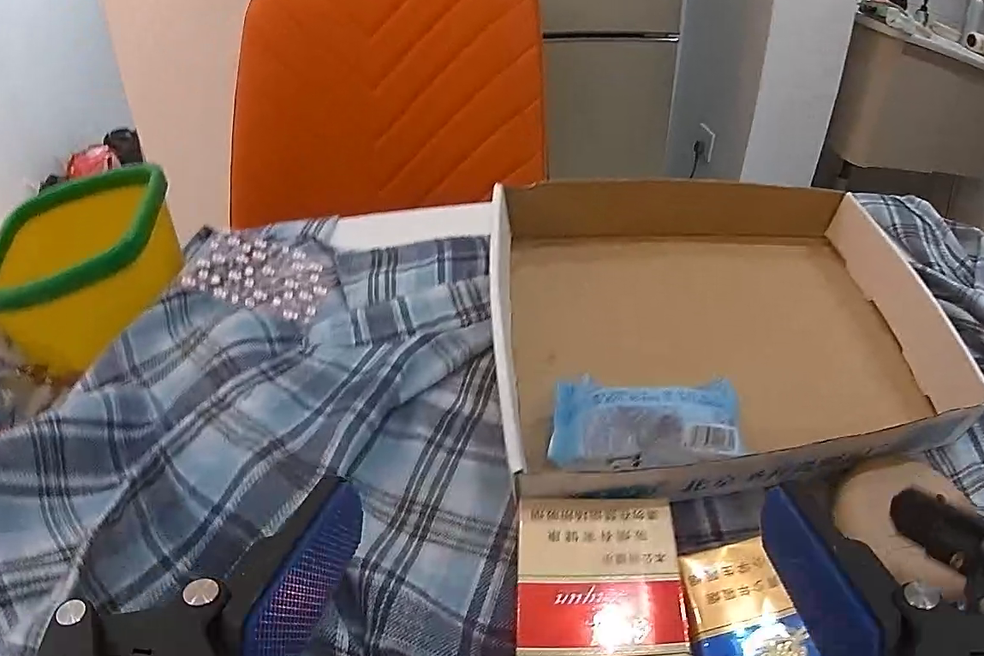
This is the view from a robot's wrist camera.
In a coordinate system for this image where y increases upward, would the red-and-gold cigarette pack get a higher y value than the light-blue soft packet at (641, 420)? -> no
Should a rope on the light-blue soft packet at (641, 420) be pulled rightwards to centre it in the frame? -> no
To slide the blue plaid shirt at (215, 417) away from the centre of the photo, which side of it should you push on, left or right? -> right
